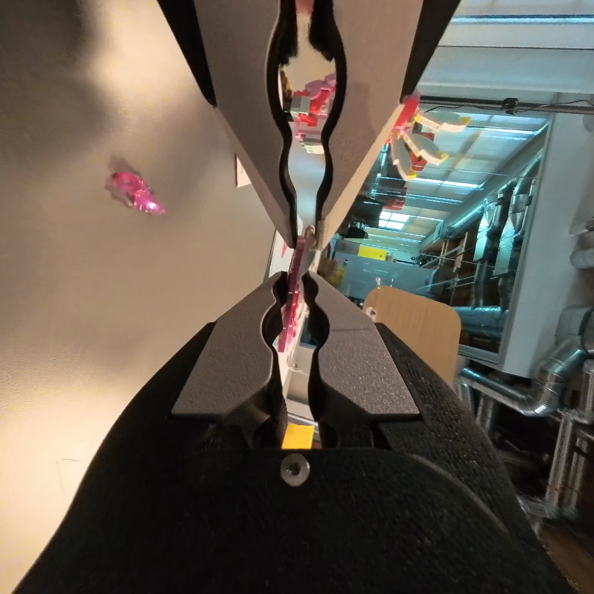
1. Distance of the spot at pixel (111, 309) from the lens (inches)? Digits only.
4.8
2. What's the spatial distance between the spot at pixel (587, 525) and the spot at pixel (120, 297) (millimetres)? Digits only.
3761
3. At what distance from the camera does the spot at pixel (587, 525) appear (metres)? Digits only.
2.106
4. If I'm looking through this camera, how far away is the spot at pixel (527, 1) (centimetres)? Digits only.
225.6
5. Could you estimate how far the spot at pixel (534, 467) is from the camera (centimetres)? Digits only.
260.3
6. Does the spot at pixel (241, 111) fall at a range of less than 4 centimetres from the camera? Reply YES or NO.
NO
